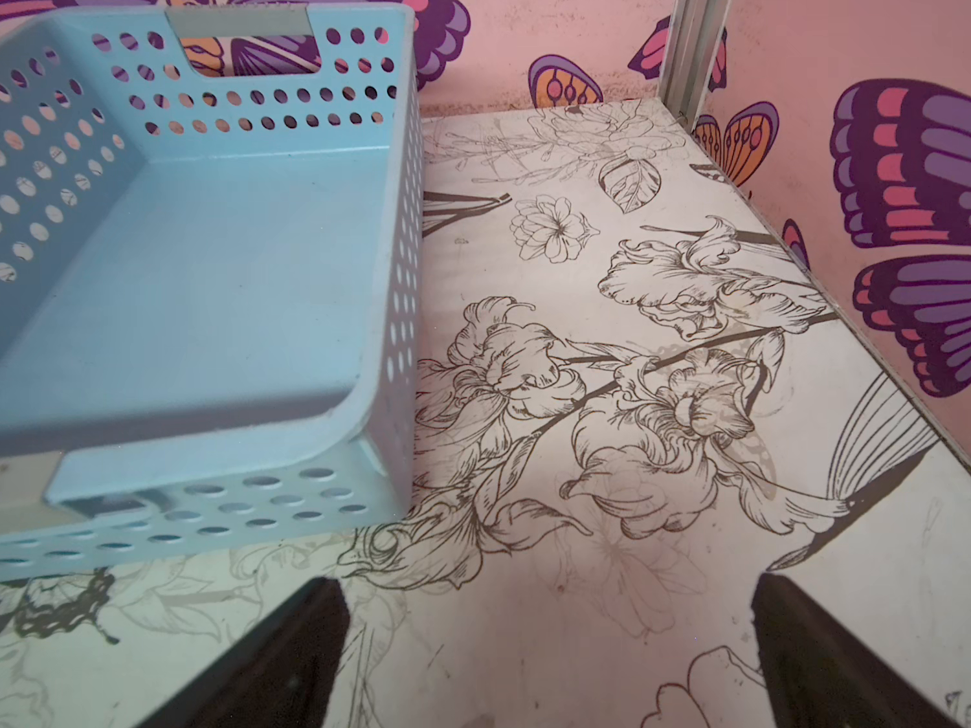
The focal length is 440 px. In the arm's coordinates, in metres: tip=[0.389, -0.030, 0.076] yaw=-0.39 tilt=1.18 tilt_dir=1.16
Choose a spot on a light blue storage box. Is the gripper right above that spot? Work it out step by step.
Light blue storage box: pixel (180, 220)
Going straight down, the gripper lands at: (541, 659)
Offset right in the picture ≈ -0.233 m
Offset up in the picture ≈ 0.215 m
Picture right, in the arm's axes = (cos(yaw), sin(yaw)) = (cos(-0.39), sin(-0.39)) = (0.925, -0.380)
Picture up, in the arm's axes = (-sin(yaw), cos(yaw)) = (0.380, 0.925)
Move = offset right × picture right + offset up × picture up = -0.233 × (0.925, -0.380) + 0.215 × (0.380, 0.925) = (-0.134, 0.287) m
Target = tip + move = (0.389, -0.030) + (-0.134, 0.287) = (0.255, 0.257) m
Length of the move = √((-0.134)² + 0.287²) = 0.317 m
Lined up (within 0.02 m)? 0.317 ≥ 0.02, so no
